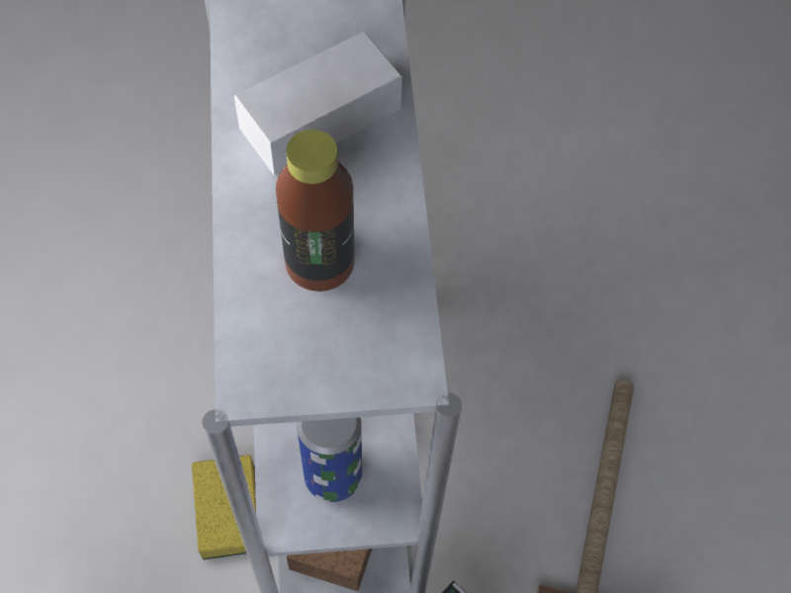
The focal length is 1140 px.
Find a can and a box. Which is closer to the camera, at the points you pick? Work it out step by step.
Can: pixel (331, 457), depth ≈ 93.0 cm
Box: pixel (319, 98), depth ≈ 80.6 cm
Compare the depths: 80.6 < 93.0
Closer: box
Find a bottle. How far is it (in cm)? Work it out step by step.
Pixel: (315, 212)
Edges: (278, 211), (353, 209)
Span in pixels = √((353 - 278)² + (211 - 209)²) = 75 px
Real span ≈ 4.6 cm
Distance from the camera = focal length · real span / span in pixels = 1140 · 4.6 / 75 = 69.9 cm
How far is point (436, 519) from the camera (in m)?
0.94
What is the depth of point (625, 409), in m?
1.42
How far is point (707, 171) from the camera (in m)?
1.62
